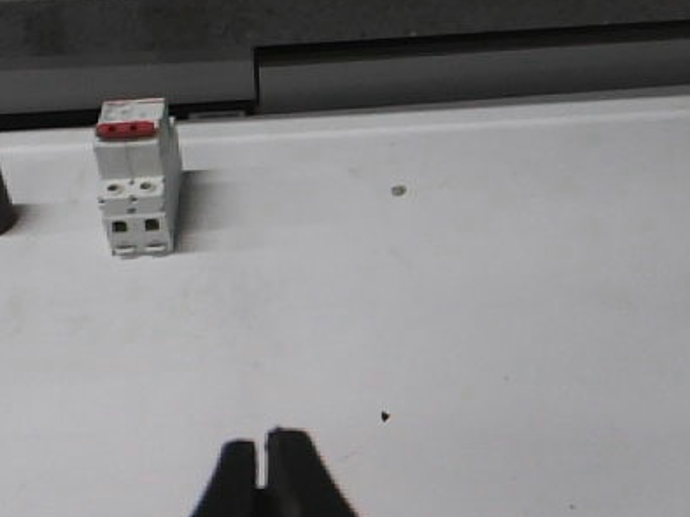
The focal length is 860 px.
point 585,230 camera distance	48.9 cm
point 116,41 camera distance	52.0 cm
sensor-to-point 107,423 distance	38.9 cm
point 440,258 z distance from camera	47.2 cm
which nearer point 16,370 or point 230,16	Point 16,370
